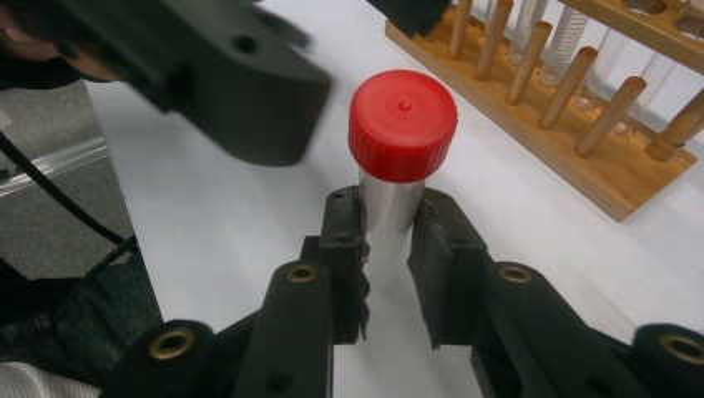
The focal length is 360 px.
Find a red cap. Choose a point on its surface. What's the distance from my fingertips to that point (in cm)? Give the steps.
Where the fingertips would meet: at (379, 219), depth: about 11.2 cm
Red cap: at (402, 108), depth: about 6.5 cm
Ahead = object depth - fingertip depth = 6.5 - 11.2 = -4.7 cm
Right of the fingertips: about 0.0 cm
Down from the fingertips: about -2.3 cm
Straight-line distance = sqrt(ahead^2 + right^2 + down^2) = sqrt((-4.7)^2 + 0.0^2 + (-2.3)^2) = 5.2 cm
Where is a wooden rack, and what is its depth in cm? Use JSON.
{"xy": [620, 168], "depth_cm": 22.3}
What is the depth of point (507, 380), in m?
0.07
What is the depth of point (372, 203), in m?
0.09
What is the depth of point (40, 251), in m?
0.95
